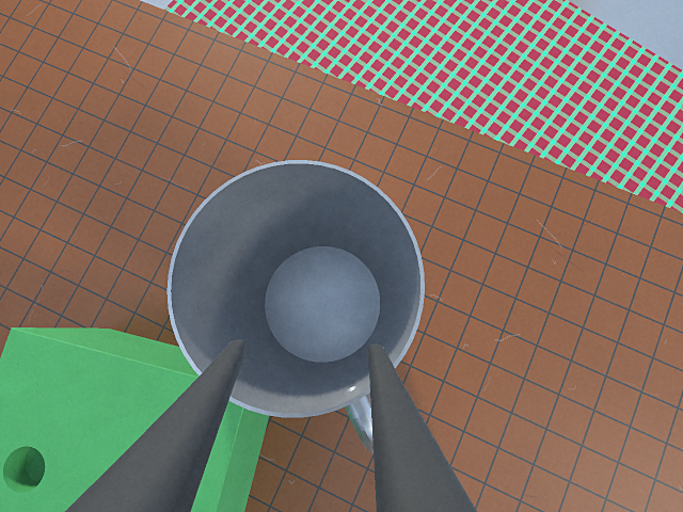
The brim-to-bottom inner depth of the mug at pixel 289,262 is 0.111 m.
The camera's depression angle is 80 deg.
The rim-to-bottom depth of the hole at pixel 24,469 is 0.012 m.
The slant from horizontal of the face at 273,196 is 88 deg.
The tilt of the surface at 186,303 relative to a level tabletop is 89 deg.
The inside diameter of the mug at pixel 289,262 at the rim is 0.086 m.
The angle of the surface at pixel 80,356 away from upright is 90 deg.
